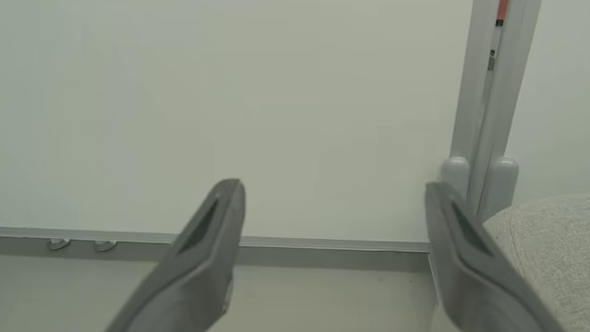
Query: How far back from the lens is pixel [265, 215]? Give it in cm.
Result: about 69.7 cm
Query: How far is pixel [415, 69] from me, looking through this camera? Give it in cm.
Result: about 55.9 cm
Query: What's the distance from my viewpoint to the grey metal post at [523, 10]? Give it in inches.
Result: about 20.1 in
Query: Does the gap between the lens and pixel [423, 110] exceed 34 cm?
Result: yes
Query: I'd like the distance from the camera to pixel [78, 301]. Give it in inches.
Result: about 28.1 in
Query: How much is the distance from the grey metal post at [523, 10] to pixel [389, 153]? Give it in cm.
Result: about 24.3 cm
